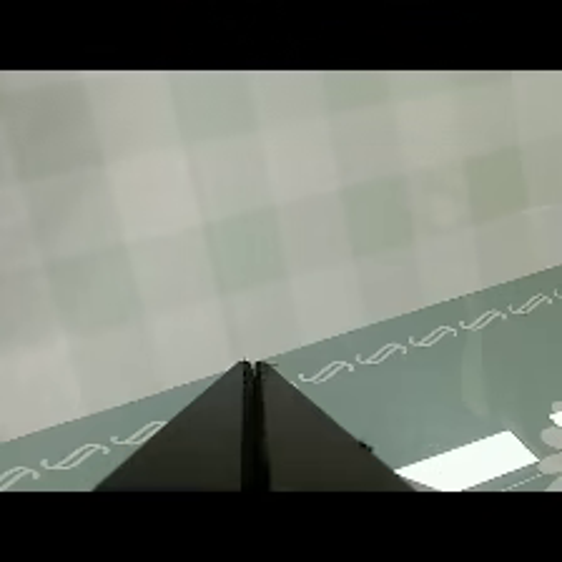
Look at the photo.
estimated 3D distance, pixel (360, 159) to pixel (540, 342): 16.8 centimetres
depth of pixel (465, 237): 35.0 centimetres
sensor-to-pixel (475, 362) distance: 36.5 centimetres
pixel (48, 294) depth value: 28.5 centimetres
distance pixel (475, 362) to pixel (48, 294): 24.7 centimetres
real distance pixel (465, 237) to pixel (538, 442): 14.7 centimetres
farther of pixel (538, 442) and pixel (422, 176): pixel (538, 442)
